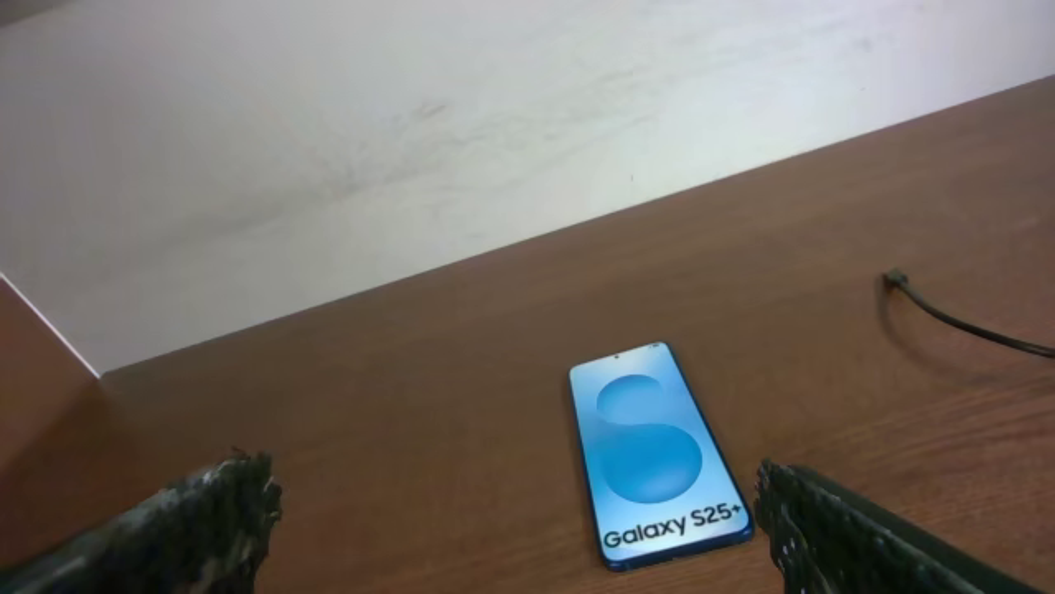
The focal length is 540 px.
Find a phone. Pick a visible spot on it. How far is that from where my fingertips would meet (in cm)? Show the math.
Where the fingertips would meet: pixel (522, 487), depth ≈ 9.5 cm
Phone: pixel (671, 512), depth ≈ 27.6 cm
Forward = object depth - fingertip depth = 27.6 - 9.5 = 18.1 cm
Right of the fingertips ≈ 7.5 cm
Down from the fingertips ≈ 7.7 cm
Distance = √(forward² + right² + down²) = √(18.1² + 7.5² + 7.7²) = 21.1 cm
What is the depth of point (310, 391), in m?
0.488
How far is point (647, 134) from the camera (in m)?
0.586
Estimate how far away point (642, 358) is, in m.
0.386
